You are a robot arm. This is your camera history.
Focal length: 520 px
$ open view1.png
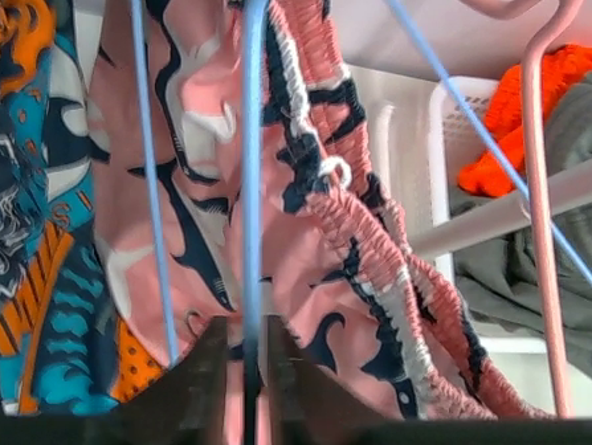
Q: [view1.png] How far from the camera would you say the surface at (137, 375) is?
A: about 0.439 m
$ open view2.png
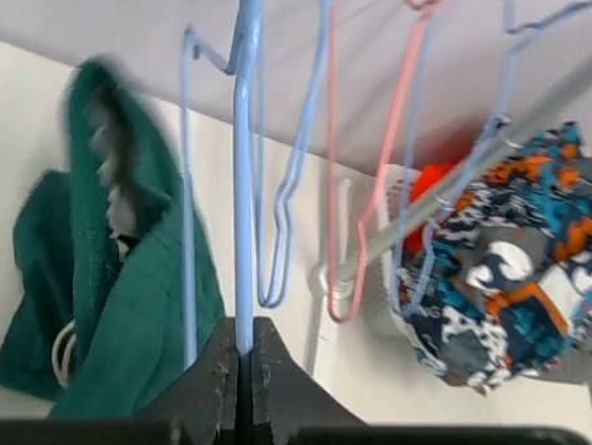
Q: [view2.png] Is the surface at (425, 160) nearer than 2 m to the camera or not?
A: yes
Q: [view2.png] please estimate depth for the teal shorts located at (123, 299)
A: about 0.296 m
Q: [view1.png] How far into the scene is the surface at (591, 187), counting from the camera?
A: about 0.286 m
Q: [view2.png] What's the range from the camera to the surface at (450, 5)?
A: about 0.634 m
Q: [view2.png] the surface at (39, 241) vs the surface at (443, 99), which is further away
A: the surface at (443, 99)
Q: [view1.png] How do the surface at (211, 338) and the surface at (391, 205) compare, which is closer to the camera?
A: the surface at (211, 338)
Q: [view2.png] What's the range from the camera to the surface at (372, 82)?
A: about 0.736 m
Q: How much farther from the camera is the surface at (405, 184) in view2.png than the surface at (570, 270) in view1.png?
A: 0.248 m
